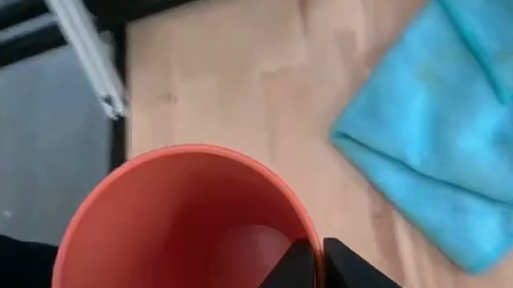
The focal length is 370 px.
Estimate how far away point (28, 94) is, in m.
1.686
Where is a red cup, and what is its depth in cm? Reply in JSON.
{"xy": [187, 225], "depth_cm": 14.0}
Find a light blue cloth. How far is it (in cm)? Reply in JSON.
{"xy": [475, 131], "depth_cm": 26.1}
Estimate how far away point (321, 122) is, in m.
0.308
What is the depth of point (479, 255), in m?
0.244
